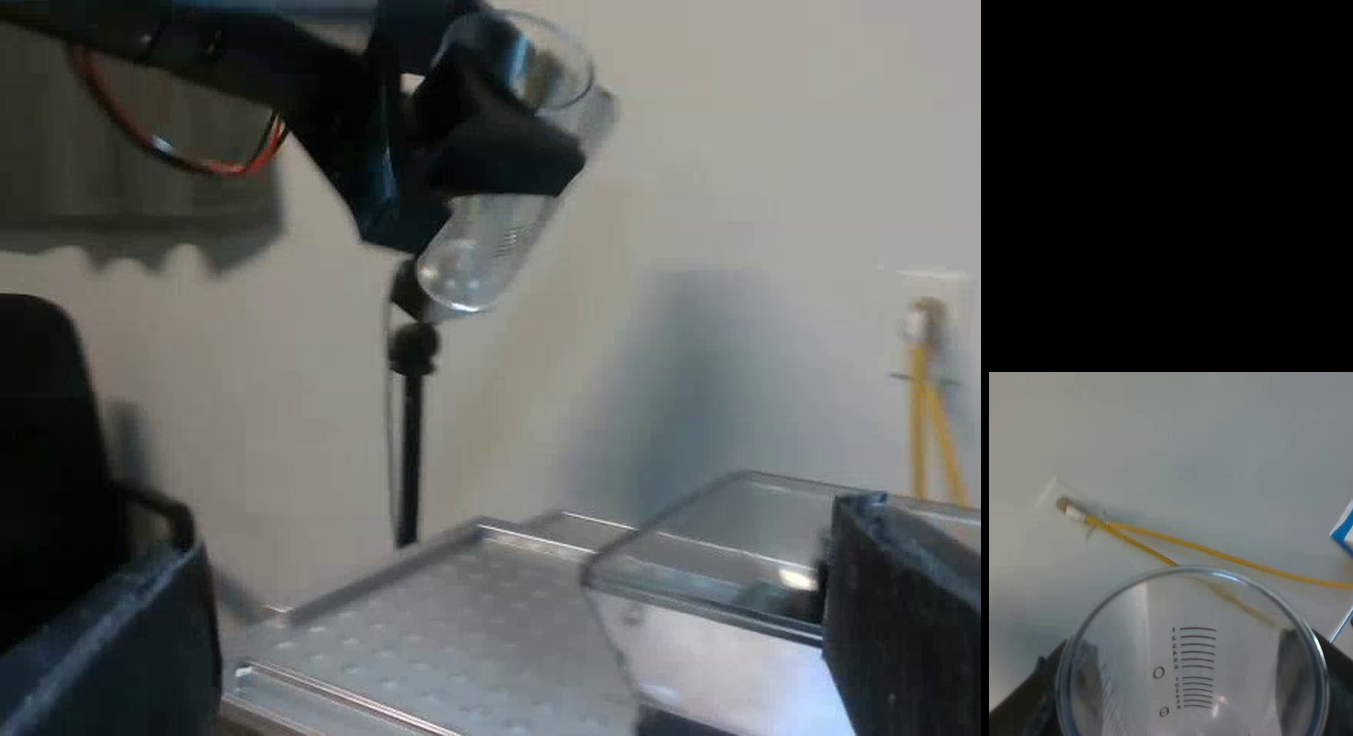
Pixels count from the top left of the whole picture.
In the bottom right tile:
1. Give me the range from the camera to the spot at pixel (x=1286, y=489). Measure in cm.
Around 108.7 cm
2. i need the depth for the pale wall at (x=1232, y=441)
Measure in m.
Around 1.020 m
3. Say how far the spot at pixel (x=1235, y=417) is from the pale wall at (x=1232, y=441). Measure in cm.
Around 4.9 cm
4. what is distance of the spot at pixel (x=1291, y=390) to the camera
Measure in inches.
Around 40.8 in
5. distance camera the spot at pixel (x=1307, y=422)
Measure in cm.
Around 106.4 cm
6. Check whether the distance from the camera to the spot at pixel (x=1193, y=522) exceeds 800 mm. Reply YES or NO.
YES
